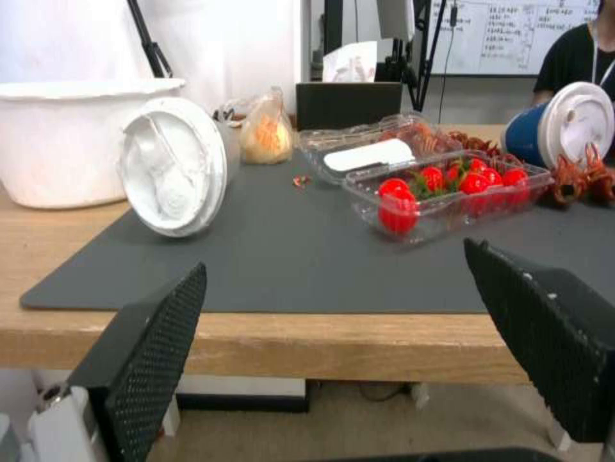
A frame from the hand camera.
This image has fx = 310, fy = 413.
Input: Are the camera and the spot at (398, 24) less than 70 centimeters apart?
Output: No.
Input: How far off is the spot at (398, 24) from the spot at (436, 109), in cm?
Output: Approx. 156.8 centimeters.
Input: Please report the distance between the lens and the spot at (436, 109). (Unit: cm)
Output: Approx. 264.8 centimeters.
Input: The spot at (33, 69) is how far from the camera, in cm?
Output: Approx. 79.4 centimeters.
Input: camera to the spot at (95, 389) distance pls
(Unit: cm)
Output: Approx. 6.5 centimeters.
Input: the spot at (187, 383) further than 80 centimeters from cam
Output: Yes.
